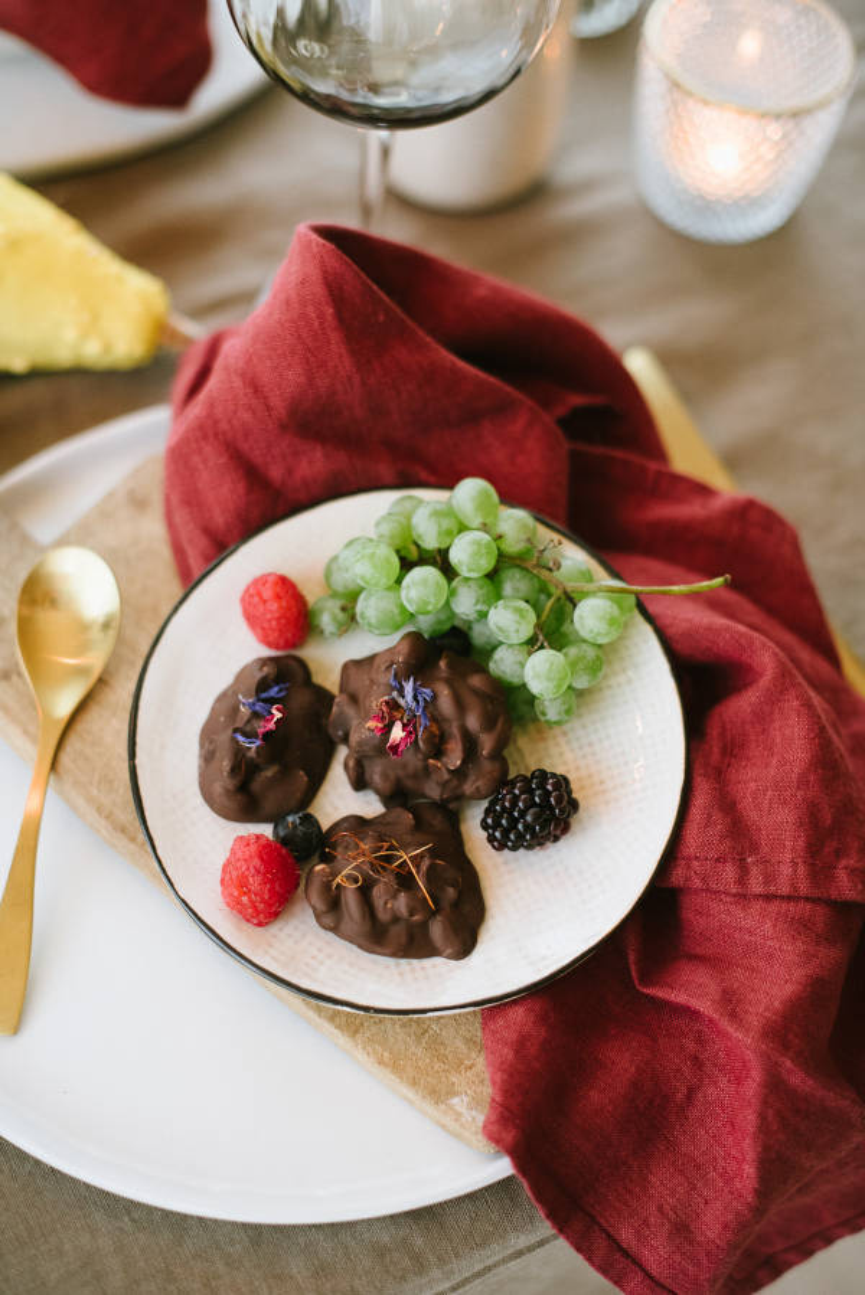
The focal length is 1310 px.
<question>wondering how long the bunch of green grapes is</question>
<answer>The true length of the bunch of green grapes, not its pixel size, is 0.117 m.</answer>
<question>More than 0.07 m wide: is that true of the plate with black rim @ x=515, y=886?</question>
<answer>yes</answer>
<question>Width across the wine glass stem @ x=374, y=175, please.</question>
<answer>Measured across, the wine glass stem @ x=374, y=175 comes to 0.009 m.</answer>
<question>I'm wondering how far the blackberry @ x=529, y=811 is from the bunch of green grapes @ x=483, y=595.</question>
<answer>The actual distance between the bunch of green grapes @ x=483, y=595 and the blackberry @ x=529, y=811 is close to 0.066 m.</answer>
